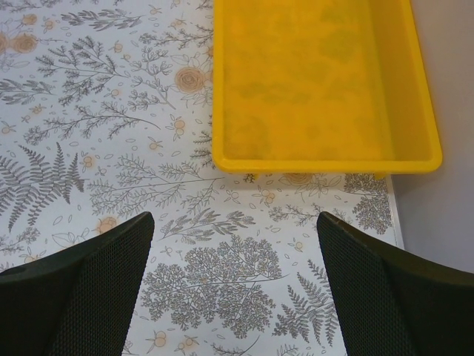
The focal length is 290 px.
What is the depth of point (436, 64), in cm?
33.4
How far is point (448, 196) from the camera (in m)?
0.319
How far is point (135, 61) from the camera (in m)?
0.383
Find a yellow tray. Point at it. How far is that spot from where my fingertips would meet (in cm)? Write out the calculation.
Where the fingertips would meet: pixel (234, 218), depth ≈ 14.9 cm
Yellow tray: pixel (321, 87), depth ≈ 39.1 cm
Forward = object depth − fingertip depth = 39.1 − 14.9 = 24.2 cm
Right of the fingertips ≈ 11.5 cm
Down from the fingertips ≈ -14.6 cm
Straight-line distance = √(forward² + right² + down²) = √(24.2² + 11.5² + (-14.6)²) = 30.5 cm
